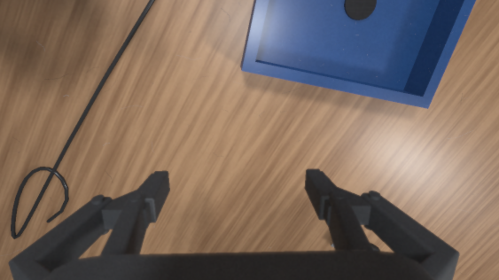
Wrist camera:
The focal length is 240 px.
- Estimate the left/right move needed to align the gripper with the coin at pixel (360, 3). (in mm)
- That's 89 millimeters right.
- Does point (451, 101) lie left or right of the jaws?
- From what I can see, right.
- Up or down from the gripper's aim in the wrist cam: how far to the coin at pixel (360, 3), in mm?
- It's 96 millimeters up.
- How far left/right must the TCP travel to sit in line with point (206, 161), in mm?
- Probably 27 millimeters left.
